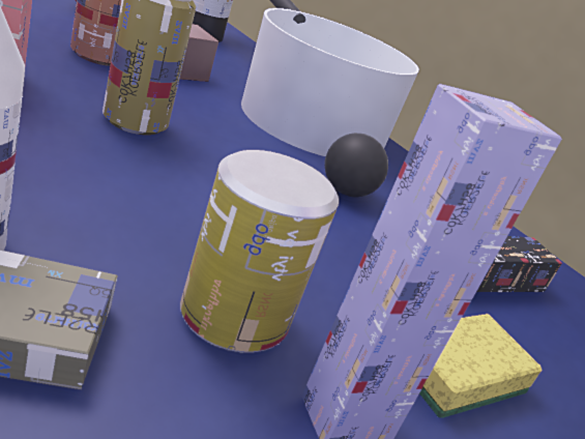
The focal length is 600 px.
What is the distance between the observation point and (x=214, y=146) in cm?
63.6

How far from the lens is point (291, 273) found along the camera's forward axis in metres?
0.35

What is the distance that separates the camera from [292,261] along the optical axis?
34.9cm

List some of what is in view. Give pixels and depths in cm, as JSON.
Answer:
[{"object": "sponge", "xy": [478, 369], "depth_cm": 39.7}, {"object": "pot", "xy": [319, 82], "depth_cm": 66.5}, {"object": "can", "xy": [256, 250], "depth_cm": 34.1}, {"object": "box", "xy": [425, 262], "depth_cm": 27.5}]

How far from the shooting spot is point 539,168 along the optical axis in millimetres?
264

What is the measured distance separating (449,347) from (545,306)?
0.656ft

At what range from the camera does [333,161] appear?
602 mm

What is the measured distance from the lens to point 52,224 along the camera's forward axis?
0.44 meters

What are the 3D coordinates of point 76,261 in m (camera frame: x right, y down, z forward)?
(-0.142, 0.028, 0.413)

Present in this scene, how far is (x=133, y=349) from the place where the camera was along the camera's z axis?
360 millimetres

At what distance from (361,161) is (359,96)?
0.377 ft

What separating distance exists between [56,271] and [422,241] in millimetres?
213

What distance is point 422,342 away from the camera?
30.9cm

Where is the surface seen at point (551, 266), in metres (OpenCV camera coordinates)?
(0.251, 0.046, 0.563)
